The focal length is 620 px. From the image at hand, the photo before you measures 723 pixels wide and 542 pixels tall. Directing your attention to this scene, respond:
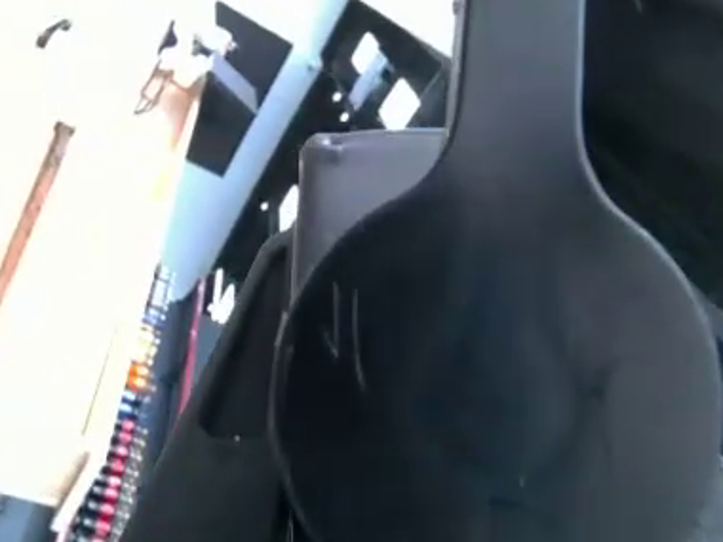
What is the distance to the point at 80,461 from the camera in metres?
0.765

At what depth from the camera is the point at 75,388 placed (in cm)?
73.6

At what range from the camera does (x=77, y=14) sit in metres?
0.847

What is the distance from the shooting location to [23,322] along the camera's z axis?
2.275 feet

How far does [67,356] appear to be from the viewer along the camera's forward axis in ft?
2.365

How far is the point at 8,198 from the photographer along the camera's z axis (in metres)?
0.593

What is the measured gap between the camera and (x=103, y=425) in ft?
2.523

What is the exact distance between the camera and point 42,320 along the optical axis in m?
0.700

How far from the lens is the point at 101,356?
0.732 meters
